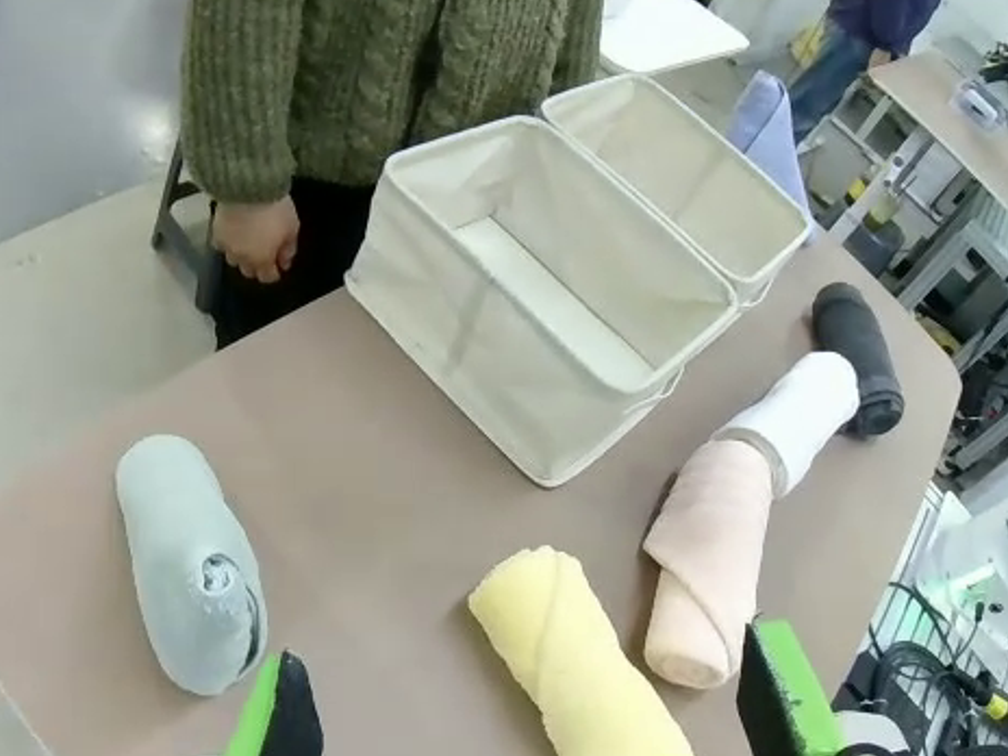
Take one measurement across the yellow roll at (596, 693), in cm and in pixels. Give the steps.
Actual span ≈ 7.6 cm
Edges: (540, 724), (638, 671)
Span in the image = √((638 - 540)² + (724 - 671)²) = 111 px
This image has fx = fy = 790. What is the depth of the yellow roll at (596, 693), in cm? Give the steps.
Depth = focal length × actual span / span in the image = 790 × 7.6 / 111 = 54.1 cm
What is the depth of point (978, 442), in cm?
237.1
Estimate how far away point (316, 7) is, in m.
0.643
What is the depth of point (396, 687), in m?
0.534
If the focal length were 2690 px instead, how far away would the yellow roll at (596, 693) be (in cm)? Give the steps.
Depth = focal length × actual span / span in the image = 2690 × 7.6 / 111 = 184.2 cm
